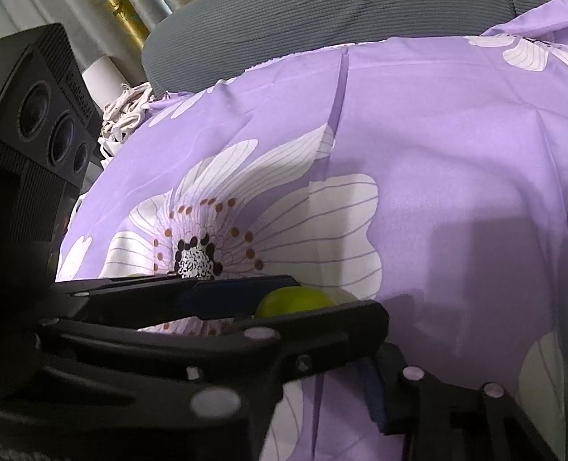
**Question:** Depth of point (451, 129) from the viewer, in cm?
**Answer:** 15.9

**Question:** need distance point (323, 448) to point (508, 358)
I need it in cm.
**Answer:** 8.4

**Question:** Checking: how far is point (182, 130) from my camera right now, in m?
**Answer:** 0.362

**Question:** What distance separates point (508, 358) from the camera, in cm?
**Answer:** 6.2

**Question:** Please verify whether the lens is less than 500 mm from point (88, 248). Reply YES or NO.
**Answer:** YES

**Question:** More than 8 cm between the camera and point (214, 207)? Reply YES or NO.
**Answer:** YES

